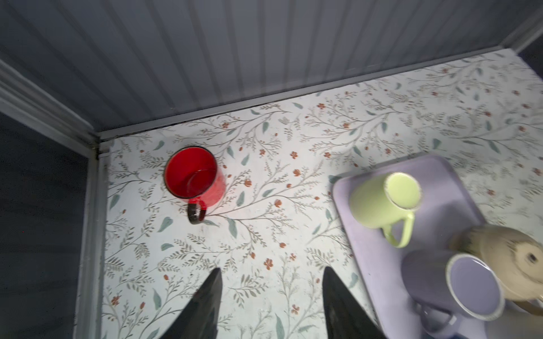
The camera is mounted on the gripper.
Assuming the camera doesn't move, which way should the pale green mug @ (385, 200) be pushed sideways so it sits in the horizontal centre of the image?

left

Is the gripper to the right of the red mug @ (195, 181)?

Yep

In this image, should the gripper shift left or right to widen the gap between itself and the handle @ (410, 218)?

left

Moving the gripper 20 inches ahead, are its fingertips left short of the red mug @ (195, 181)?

Nope

